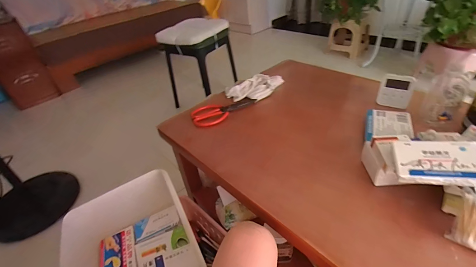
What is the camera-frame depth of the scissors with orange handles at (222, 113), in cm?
74.7
